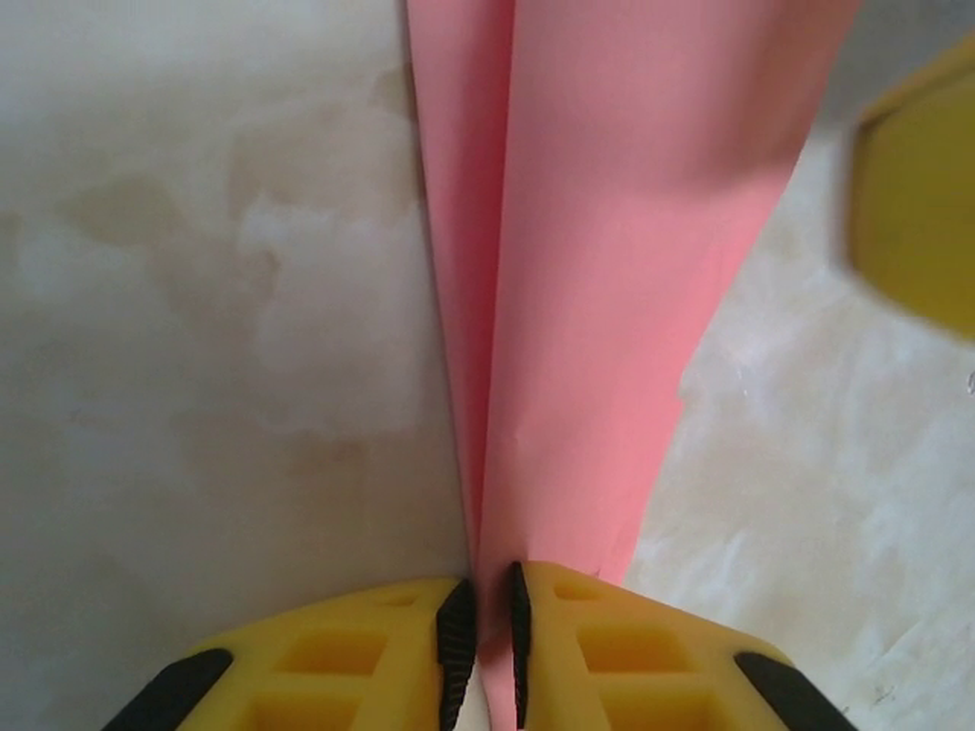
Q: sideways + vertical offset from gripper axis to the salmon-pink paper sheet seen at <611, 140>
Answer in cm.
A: Right by 1.7 cm, then up by 6.4 cm
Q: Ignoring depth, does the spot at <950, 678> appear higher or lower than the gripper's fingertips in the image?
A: Lower
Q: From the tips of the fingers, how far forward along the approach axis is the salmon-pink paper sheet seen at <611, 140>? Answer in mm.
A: Approx. 17 mm
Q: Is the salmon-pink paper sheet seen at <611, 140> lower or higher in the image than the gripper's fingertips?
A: Higher
